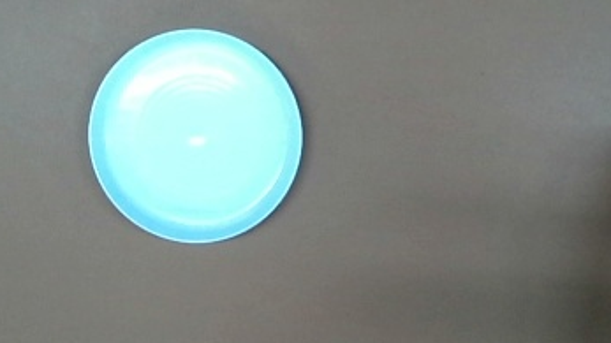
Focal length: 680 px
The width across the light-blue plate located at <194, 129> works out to 18.7 centimetres.
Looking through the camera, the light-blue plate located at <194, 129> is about 60.7 centimetres away.
